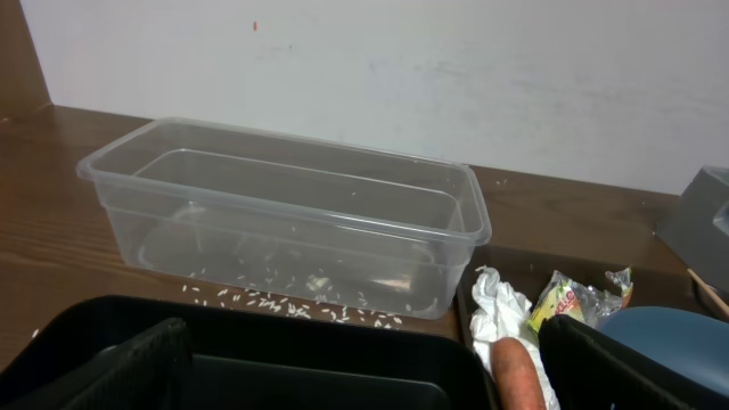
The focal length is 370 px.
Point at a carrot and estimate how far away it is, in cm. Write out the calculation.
Pixel: (513, 366)
Endpoints: (496, 381), (535, 370)
Size in the image = sqrt((535 - 496)**2 + (381 - 370)**2) = 41 px
Physical size ~ 2.8 cm
Depth = focal length * physical size / size in the image = 370 * 2.8 / 41 = 25.3 cm
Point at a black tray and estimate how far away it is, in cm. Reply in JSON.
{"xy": [275, 362], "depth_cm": 26.0}
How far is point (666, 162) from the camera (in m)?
0.592
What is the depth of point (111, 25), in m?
0.550
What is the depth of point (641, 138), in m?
0.576
